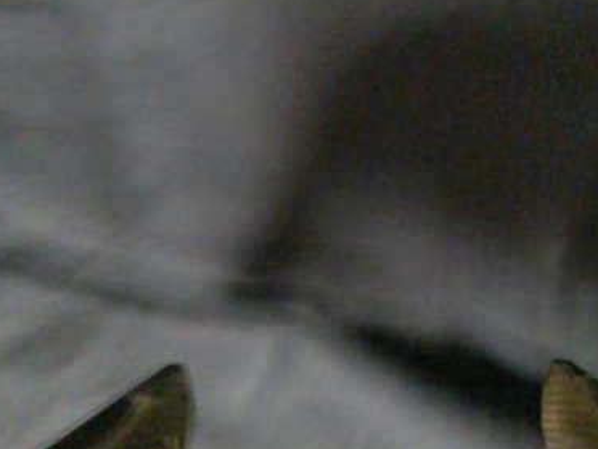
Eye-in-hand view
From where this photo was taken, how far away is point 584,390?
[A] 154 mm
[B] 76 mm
B
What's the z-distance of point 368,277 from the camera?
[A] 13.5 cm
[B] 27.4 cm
A
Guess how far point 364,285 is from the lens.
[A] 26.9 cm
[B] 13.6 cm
B
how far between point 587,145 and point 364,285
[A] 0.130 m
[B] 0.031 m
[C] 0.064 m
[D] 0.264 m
C
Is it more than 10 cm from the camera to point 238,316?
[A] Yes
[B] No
A
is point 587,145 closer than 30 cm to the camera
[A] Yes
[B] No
A
